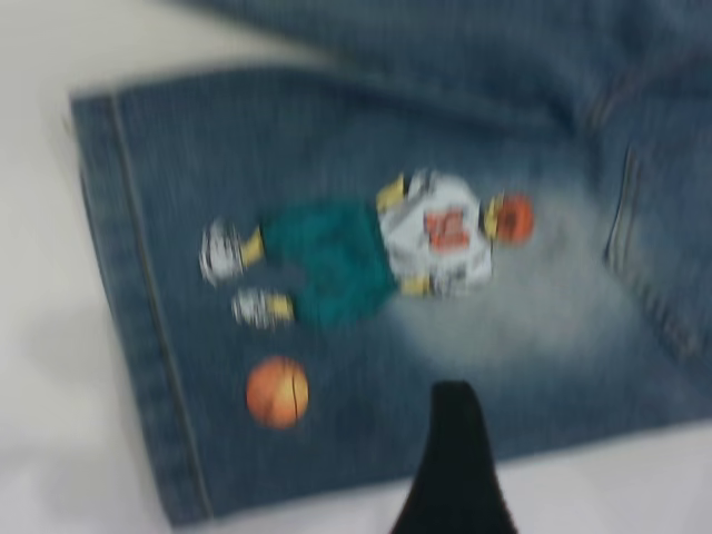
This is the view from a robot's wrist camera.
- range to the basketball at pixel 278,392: 256 mm
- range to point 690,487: 284 mm
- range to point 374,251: 272 mm
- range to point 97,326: 247 mm
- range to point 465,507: 86 mm
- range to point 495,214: 285 mm
